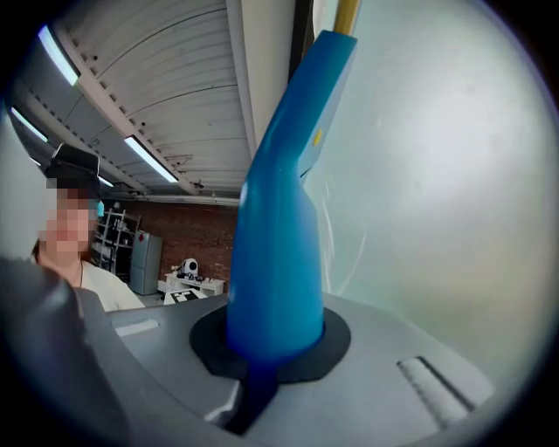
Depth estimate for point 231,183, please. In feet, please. 9.1
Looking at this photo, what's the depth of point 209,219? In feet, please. 9.7
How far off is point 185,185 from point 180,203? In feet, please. 2.4
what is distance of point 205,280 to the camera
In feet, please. 7.3
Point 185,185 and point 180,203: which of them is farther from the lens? point 180,203
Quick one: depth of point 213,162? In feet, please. 6.7
